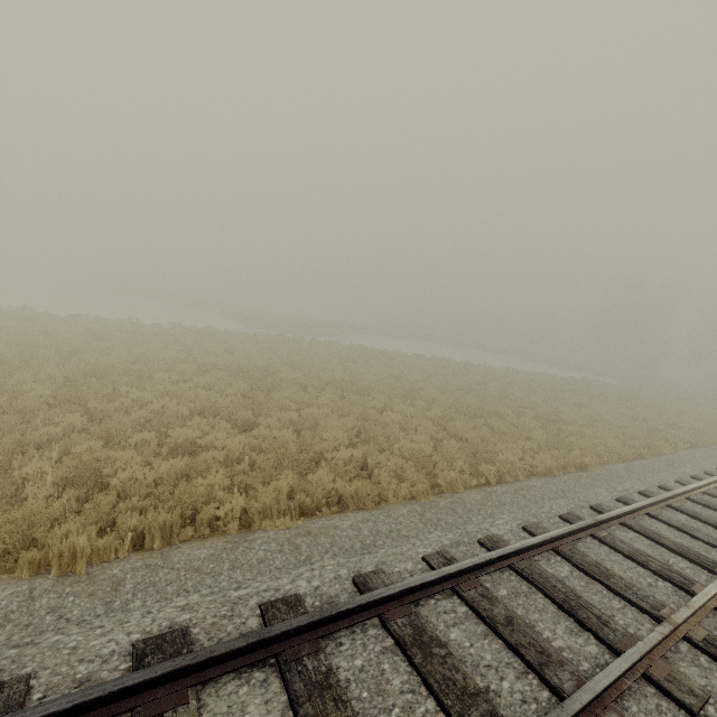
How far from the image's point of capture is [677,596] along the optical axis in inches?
191

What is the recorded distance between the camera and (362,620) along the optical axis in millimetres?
3590

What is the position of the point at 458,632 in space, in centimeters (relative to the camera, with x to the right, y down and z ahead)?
(104, 284, 372)

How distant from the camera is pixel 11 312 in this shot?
803 inches

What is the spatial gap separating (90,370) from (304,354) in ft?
39.7

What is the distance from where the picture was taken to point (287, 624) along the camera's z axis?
3230 millimetres

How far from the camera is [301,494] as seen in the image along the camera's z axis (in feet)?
21.4

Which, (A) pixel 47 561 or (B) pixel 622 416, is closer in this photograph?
(A) pixel 47 561

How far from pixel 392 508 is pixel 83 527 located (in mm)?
4569

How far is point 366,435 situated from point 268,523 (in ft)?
15.7

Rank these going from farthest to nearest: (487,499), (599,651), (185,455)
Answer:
(185,455) → (487,499) → (599,651)

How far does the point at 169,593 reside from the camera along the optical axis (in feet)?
12.5

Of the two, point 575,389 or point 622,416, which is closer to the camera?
point 622,416

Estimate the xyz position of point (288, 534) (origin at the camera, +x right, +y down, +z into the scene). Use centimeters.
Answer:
(-99, 248, 505)

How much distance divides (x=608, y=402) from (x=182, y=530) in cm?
2592

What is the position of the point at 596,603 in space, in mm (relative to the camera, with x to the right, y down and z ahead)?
(2968, 3051, 4469)

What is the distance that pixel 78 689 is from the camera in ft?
8.80

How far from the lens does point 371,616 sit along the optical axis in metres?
3.65

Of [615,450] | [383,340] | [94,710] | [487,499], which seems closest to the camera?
[94,710]

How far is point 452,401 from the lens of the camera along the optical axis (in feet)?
49.1

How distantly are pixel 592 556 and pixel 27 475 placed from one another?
9.18m

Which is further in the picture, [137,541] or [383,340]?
[383,340]
